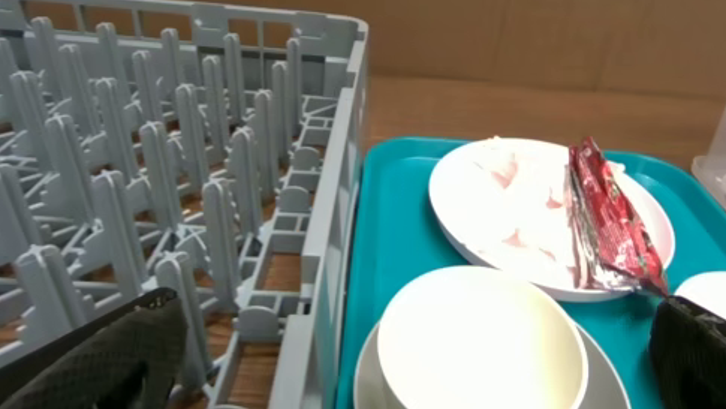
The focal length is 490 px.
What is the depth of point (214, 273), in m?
0.262
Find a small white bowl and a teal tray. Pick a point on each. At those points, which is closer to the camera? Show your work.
Small white bowl: pixel (481, 349), depth ≈ 18.3 cm
Teal tray: pixel (400, 244), depth ≈ 35.0 cm
Compare the depths: 18.3 < 35.0
Closer to the camera: small white bowl
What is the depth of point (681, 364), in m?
0.086
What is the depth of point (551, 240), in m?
0.359
